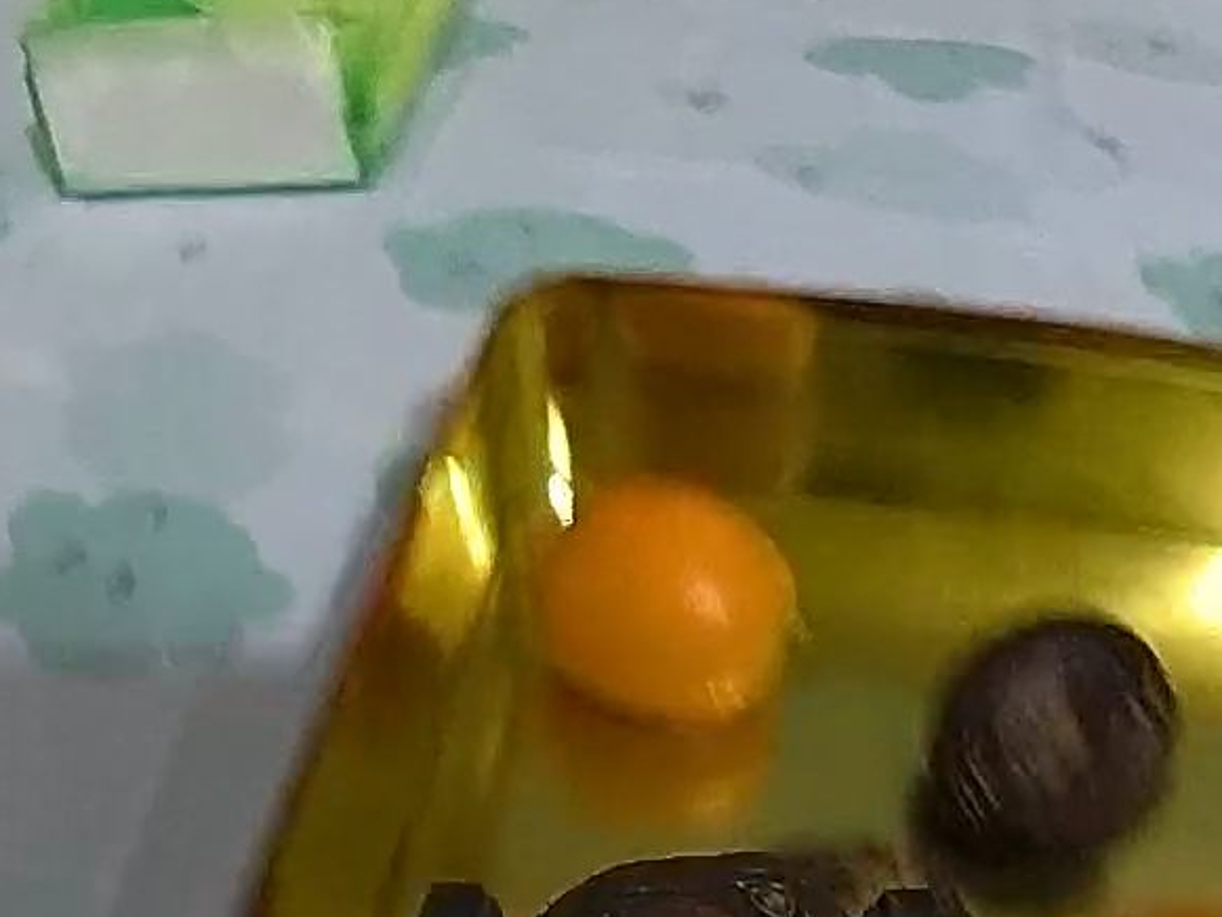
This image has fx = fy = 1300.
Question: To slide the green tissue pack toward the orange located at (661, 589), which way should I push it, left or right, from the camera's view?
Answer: right

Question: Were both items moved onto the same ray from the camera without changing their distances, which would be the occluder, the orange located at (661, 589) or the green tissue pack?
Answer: the orange

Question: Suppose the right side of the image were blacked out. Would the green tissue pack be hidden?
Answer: no

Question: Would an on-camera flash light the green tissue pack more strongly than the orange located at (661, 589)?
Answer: no

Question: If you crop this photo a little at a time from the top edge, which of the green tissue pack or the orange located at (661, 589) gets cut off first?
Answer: the green tissue pack

